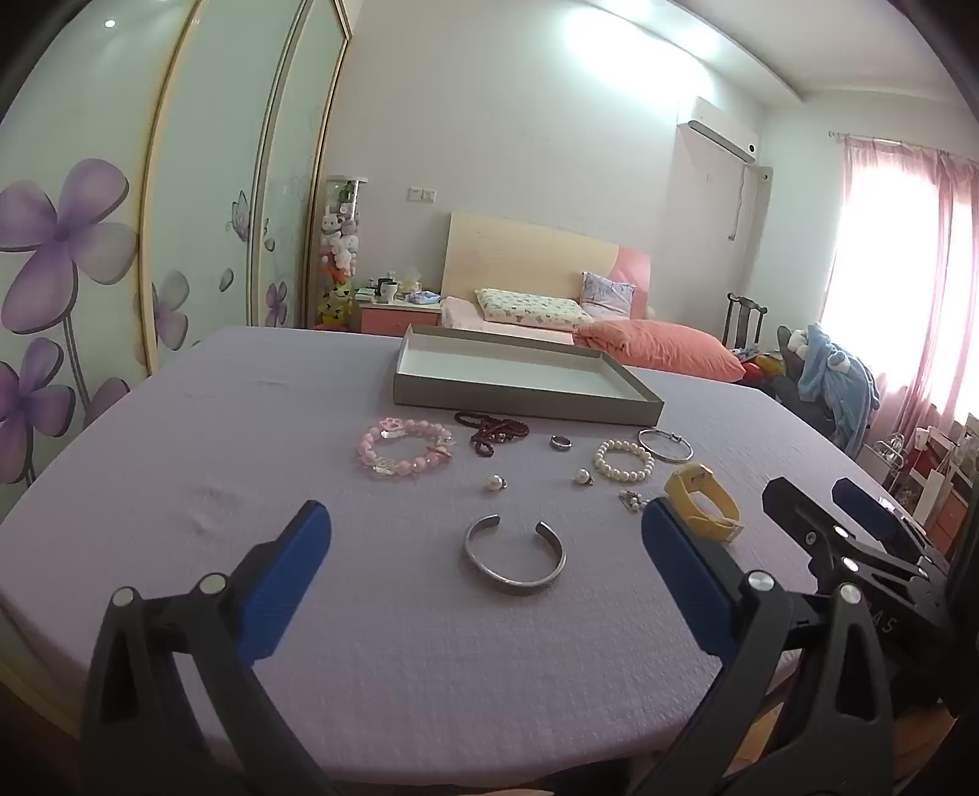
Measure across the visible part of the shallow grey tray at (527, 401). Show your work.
Real size: about 34.7 cm
Opposite edges: (396, 363), (647, 386)
Size in the image = sqrt((647 - 396)^2 + (386 - 363)^2) = 252 px
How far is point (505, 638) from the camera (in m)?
0.174
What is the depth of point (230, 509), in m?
0.211
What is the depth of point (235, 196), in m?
1.004
